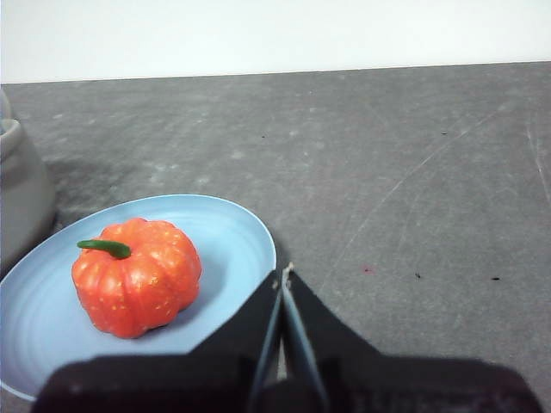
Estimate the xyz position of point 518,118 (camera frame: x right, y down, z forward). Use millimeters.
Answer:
(293, -108, 484)

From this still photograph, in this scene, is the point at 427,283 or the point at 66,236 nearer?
the point at 427,283

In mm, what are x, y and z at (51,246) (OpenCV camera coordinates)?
(-189, 34, 320)

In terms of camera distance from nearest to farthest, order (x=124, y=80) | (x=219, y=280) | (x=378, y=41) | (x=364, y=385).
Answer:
(x=364, y=385) → (x=219, y=280) → (x=378, y=41) → (x=124, y=80)

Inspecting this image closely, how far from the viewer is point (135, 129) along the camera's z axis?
570 mm

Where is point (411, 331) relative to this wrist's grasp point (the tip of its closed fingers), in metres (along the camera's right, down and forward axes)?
(0.082, 0.055, 0.115)

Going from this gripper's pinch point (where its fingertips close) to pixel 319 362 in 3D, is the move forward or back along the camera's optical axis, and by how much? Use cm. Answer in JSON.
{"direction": "back", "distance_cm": 6.1}

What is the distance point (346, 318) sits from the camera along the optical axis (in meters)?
0.261

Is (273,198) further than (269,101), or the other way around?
(269,101)

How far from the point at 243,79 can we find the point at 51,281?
0.530 m

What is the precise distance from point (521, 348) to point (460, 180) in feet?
0.618

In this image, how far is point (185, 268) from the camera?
0.827 feet

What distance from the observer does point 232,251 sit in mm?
321

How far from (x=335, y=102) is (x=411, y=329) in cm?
41.3

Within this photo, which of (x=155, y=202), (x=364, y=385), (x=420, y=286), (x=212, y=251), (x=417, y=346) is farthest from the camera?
(x=155, y=202)

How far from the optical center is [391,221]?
34.0 centimetres

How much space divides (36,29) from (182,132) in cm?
49.2

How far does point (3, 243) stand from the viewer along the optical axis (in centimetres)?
29.1

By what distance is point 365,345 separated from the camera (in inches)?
3.30

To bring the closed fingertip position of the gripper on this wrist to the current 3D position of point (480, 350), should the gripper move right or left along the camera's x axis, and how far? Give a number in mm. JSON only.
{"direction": "right", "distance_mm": 119}

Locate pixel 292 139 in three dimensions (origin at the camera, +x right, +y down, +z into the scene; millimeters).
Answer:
(13, -84, 496)

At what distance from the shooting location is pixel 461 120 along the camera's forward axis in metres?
0.493

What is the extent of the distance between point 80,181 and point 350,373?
47.1cm

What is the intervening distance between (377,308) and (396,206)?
0.121 m

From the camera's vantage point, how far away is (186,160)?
0.474m

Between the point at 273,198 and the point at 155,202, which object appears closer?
the point at 155,202

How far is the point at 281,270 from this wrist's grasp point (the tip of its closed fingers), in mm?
166
